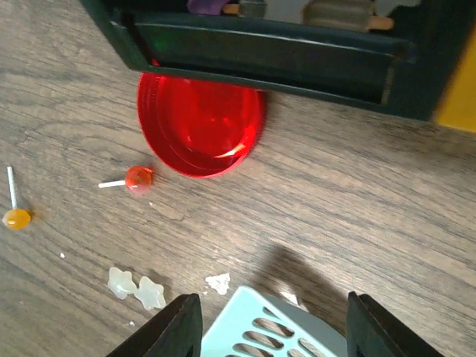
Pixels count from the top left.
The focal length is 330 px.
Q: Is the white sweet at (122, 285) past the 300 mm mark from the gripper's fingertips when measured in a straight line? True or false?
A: False
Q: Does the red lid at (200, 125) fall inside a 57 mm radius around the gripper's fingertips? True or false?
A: False
